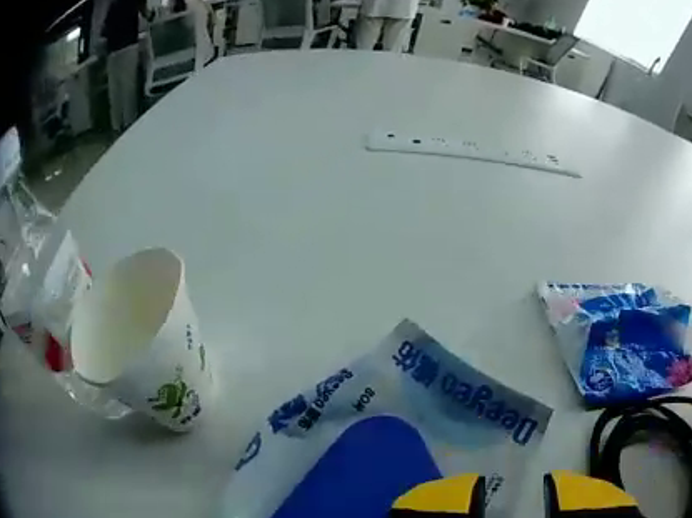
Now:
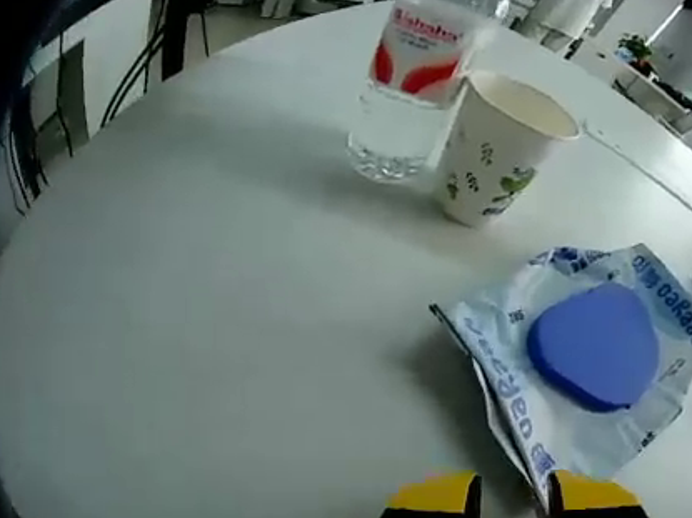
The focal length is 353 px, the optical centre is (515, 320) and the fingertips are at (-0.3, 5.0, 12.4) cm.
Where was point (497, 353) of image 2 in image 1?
out of view
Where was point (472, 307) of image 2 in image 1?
out of view
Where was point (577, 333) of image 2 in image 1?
out of view
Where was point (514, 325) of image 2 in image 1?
out of view
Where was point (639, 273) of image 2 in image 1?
[409, 371]
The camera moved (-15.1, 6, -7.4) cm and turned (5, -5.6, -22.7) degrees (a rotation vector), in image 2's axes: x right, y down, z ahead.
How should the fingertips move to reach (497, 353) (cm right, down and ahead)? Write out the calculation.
Same point in image 1: out of view, so can't triangulate
Depth ≈ 16.0 cm
Right of the camera = (x - centre x) · depth / focal length = (497 - 515) · 16.0 / 353 = -0.8 cm
Down from the camera = (y - centre y) · depth / focal length = (353 - 320) · 16.0 / 353 = 1.5 cm
Offset = (right, down, depth) - fingertips = (-0.8, 1.5, 16.0) - (-0.3, 5.0, 12.4) = (-0.5, -3.5, 3.6) cm
Between the fingers? no
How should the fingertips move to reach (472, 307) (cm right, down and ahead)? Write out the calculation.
Same point in image 1: out of view, so can't triangulate
Depth ≈ 16.8 cm
Right of the camera = (x - centre x) · depth / focal length = (472 - 515) · 16.8 / 353 = -2.0 cm
Down from the camera = (y - centre y) · depth / focal length = (307 - 320) · 16.8 / 353 = -0.6 cm
Offset = (right, down, depth) - fingertips = (-2.0, -0.6, 16.8) - (-0.3, 5.0, 12.4) = (-1.7, -5.6, 4.4) cm
Between the fingers? no
